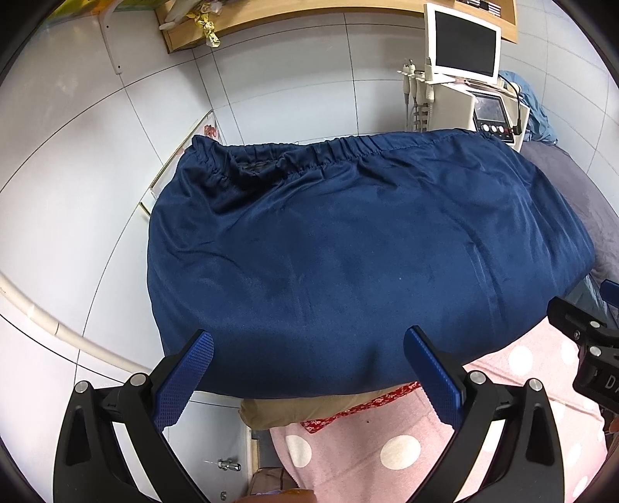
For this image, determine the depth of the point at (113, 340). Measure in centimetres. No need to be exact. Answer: Roughly 39 cm
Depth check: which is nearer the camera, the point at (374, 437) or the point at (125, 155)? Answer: The point at (374, 437)
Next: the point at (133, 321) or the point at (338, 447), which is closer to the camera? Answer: The point at (338, 447)
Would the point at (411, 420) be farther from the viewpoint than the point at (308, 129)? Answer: No
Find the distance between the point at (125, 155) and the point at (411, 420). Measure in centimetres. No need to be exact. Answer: Roughly 93 cm
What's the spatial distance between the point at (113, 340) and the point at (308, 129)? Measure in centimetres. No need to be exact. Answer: Roughly 116 cm
